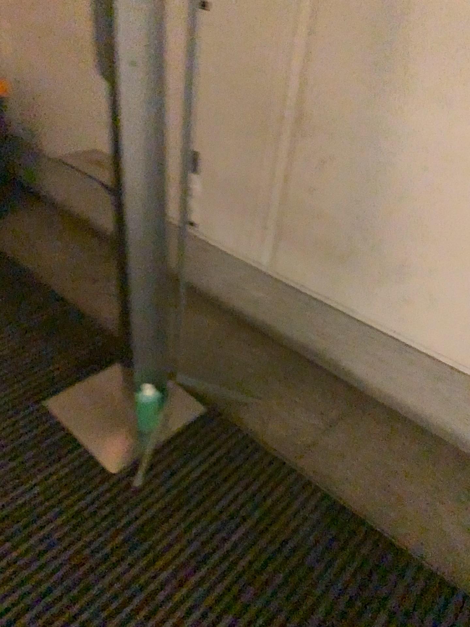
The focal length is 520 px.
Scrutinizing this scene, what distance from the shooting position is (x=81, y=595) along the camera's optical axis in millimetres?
1272

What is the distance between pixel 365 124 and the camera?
155 cm

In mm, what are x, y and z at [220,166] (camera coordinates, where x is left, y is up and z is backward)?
(52, 528, -1976)

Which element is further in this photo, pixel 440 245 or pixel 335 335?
pixel 335 335

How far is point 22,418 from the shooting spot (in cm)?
169

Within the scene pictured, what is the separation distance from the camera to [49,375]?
1863 mm

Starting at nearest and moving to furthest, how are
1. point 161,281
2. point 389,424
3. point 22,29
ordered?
point 389,424, point 161,281, point 22,29

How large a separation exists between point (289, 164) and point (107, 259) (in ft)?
3.40

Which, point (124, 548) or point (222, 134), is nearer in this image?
point (124, 548)

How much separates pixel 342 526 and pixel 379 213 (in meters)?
0.94

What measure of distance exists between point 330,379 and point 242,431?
17.9 inches

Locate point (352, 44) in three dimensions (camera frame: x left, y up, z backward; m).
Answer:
(-0.33, 0.74, -1.48)

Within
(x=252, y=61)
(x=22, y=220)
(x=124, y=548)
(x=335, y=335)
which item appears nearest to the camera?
(x=124, y=548)

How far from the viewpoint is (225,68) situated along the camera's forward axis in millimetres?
1783

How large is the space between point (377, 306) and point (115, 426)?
0.96 m

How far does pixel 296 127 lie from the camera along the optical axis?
1.70 m

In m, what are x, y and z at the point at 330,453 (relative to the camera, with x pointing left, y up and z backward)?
(-0.31, -0.47, -1.70)

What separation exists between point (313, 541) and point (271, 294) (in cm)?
94

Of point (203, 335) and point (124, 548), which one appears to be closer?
point (124, 548)

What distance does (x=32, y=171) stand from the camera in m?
2.87

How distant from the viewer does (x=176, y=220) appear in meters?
2.24

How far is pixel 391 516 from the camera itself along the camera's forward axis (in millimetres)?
1535

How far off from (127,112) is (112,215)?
253 millimetres
